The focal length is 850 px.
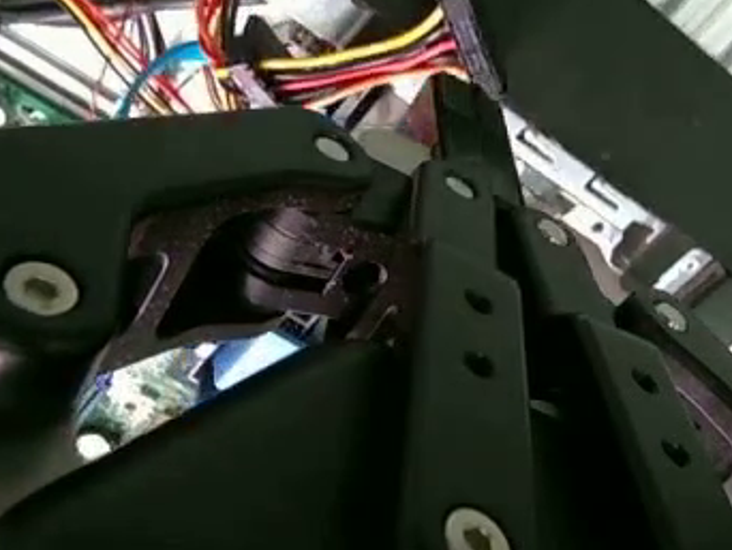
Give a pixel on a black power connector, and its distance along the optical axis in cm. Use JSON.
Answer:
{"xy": [463, 41], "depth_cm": 15.7}

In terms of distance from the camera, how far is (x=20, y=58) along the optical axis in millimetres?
344

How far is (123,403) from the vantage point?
44.7cm

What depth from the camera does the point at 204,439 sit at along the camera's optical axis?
0.242 feet

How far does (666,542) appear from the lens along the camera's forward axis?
75 millimetres

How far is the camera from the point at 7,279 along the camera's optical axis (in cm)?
7.3

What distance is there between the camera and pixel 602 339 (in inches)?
3.94

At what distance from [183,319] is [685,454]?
0.197 feet

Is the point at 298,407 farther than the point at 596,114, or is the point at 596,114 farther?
the point at 596,114

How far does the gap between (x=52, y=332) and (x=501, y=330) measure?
4.5cm

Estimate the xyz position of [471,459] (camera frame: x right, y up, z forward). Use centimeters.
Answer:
(0.9, -1.6, 7.4)

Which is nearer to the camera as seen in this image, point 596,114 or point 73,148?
point 73,148

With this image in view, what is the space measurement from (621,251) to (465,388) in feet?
0.492

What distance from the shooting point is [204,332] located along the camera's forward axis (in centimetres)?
11.0

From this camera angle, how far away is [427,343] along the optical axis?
0.084 metres

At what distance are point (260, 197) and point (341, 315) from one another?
2.2 centimetres

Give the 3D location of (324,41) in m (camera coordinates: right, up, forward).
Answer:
(-0.009, 0.050, 0.178)

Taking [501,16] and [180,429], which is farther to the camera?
[501,16]
